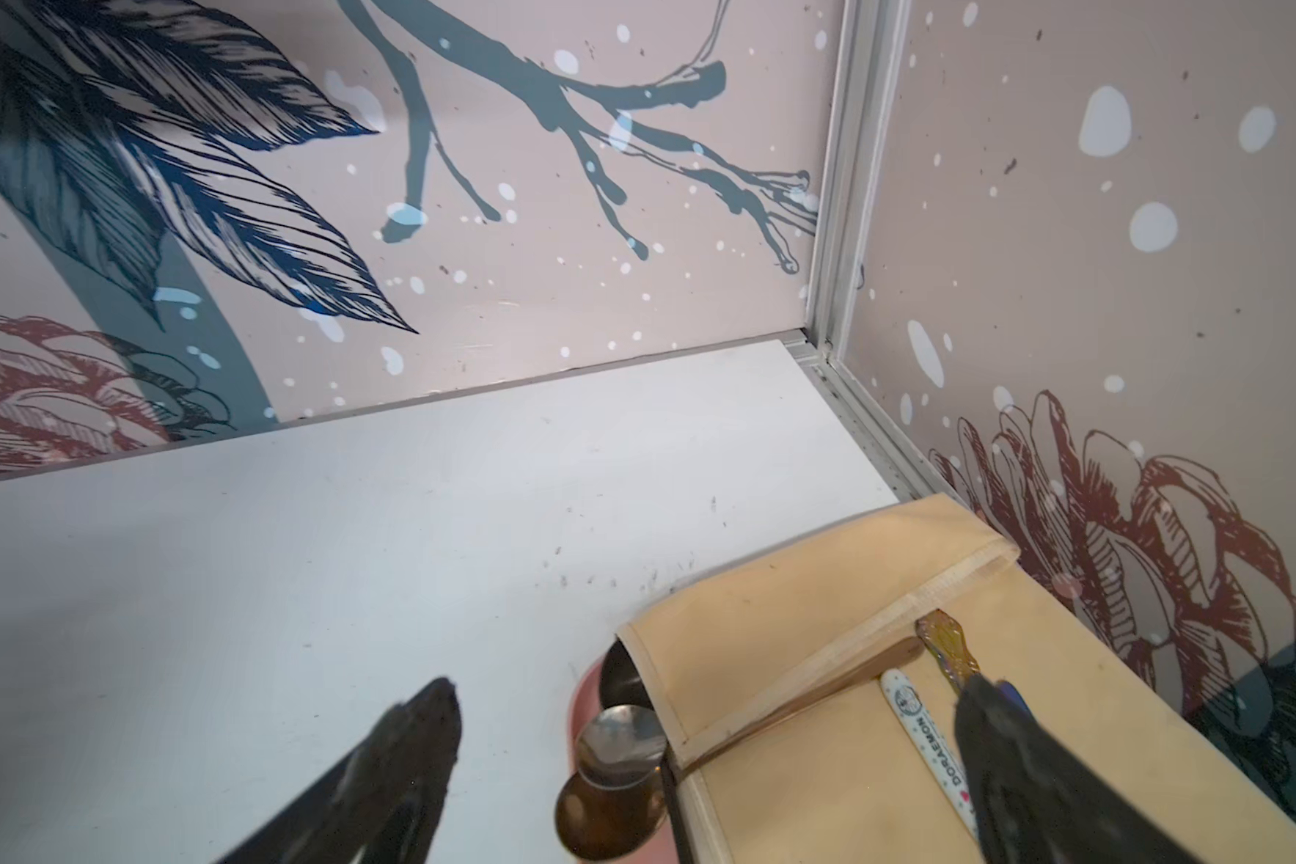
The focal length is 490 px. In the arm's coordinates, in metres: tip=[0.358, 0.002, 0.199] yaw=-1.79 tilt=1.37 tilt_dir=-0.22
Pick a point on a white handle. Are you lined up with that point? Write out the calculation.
White handle: pixel (928, 736)
Going straight down, the gripper lands: below the image
Offset right in the image ≈ 0.117 m
Offset up in the image ≈ 0.063 m
Image right, in the arm's axes = (cos(yaw), sin(yaw)) = (cos(-1.79), sin(-1.79)) = (-0.217, -0.976)
Image up, in the arm's axes = (-sin(yaw), cos(yaw)) = (0.976, -0.217)
Move = offset right · image right + offset up · image up = 0.117 · (-0.217, -0.976) + 0.063 · (0.976, -0.217) = (0.036, -0.128) m
Goal = tip + move = (0.358, 0.002) + (0.036, -0.128) = (0.394, -0.126) m
Length of the move = √(0.036² + (-0.128)²) = 0.133 m
Lined up (within 0.02 m)? 0.133 ≥ 0.02, so no
